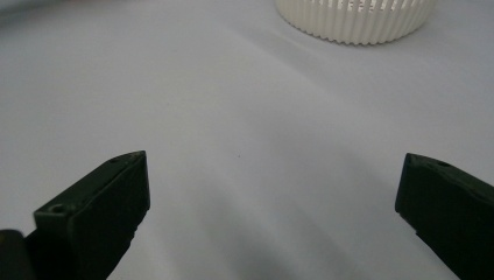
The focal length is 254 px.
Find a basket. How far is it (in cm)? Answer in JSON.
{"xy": [356, 19], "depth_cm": 19.8}
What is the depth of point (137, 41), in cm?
26.8
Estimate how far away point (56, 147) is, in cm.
19.2
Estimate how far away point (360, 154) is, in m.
0.16
